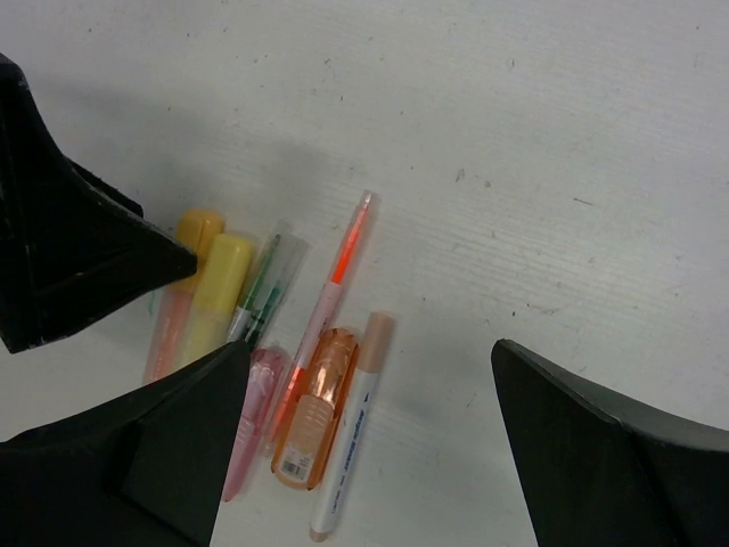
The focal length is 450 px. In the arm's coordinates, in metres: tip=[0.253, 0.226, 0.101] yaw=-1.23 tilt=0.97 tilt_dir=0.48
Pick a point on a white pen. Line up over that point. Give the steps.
White pen: at (378, 333)
Going straight down, the gripper lands at: (404, 327)
Offset right in the image ≈ -0.013 m
Offset up in the image ≈ -0.003 m
Image right, in the arm's axes = (cos(yaw), sin(yaw)) = (cos(-1.23), sin(-1.23)) = (0.334, -0.942)
Image up, in the arm's axes = (-sin(yaw), cos(yaw)) = (0.942, 0.334)
Move = offset right × image right + offset up × image up = -0.013 × (0.334, -0.942) + (-0.003) × (0.942, 0.334) = (-0.007, 0.011) m
Goal = tip + move = (0.253, 0.226) + (-0.007, 0.011) = (0.246, 0.237) m
Length of the move = √((-0.007)² + 0.011²) = 0.013 m
Lined up to begin with (within 0.02 m)? 0.013 < 0.02, so yes
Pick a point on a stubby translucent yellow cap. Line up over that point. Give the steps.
Stubby translucent yellow cap: at (231, 253)
Going straight down, the gripper lands at: (404, 327)
Offset right in the image ≈ -0.089 m
Offset up in the image ≈ 0.039 m
Image right, in the arm's axes = (cos(yaw), sin(yaw)) = (cos(-1.23), sin(-1.23)) = (0.334, -0.942)
Image up, in the arm's axes = (-sin(yaw), cos(yaw)) = (0.942, 0.334)
Move = offset right × image right + offset up × image up = -0.089 × (0.334, -0.942) + 0.039 × (0.942, 0.334) = (0.007, 0.097) m
Goal = tip + move = (0.253, 0.226) + (0.007, 0.097) = (0.260, 0.323) m
Length of the move = √(0.007² + 0.097²) = 0.097 m
Lined up to begin with (within 0.02 m)? 0.097 ≥ 0.02, so no
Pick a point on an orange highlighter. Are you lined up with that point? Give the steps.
Orange highlighter: at (302, 455)
Going straight down, the gripper lands at: (404, 327)
Offset right in the image ≈ -0.051 m
Offset up in the image ≈ -0.065 m
Image right, in the arm's axes = (cos(yaw), sin(yaw)) = (cos(-1.23), sin(-1.23)) = (0.334, -0.942)
Image up, in the arm's axes = (-sin(yaw), cos(yaw)) = (0.942, 0.334)
Move = offset right × image right + offset up × image up = -0.051 × (0.334, -0.942) + (-0.065) × (0.942, 0.334) = (-0.078, 0.026) m
Goal = tip + move = (0.253, 0.226) + (-0.078, 0.026) = (0.175, 0.252) m
Length of the move = √((-0.078)² + 0.026²) = 0.082 m
Lined up (within 0.02 m)? 0.082 ≥ 0.02, so no
